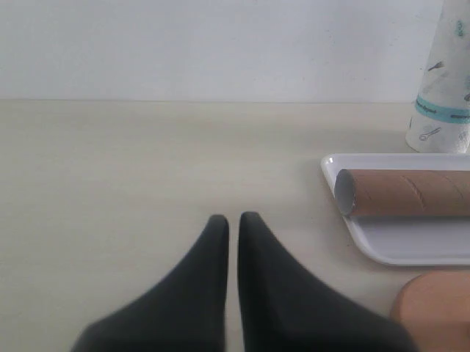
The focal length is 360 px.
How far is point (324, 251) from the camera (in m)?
0.37
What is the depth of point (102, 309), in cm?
30.9
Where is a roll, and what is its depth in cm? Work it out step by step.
Pixel: (364, 192)
Edges: (402, 170), (402, 215)
Size in pixels = 215 − 170 = 45 px
Physical size ≈ 5.0 cm
Depth = focal length × physical size ÷ size in pixels = 360 × 5.0 ÷ 45 = 40.0 cm
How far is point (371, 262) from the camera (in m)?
0.36
